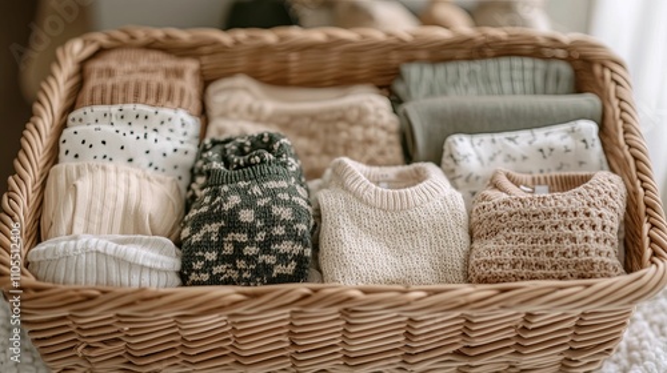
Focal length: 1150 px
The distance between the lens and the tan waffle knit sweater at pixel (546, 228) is 897 millimeters.
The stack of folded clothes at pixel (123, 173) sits 958 millimeters from the camera.
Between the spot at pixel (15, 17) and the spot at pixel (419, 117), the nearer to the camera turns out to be the spot at pixel (419, 117).
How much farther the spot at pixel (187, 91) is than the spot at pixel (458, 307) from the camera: 197 millimeters.
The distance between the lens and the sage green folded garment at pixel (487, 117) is 1020 millimeters.
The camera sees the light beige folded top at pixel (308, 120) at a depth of 1049 millimeters.
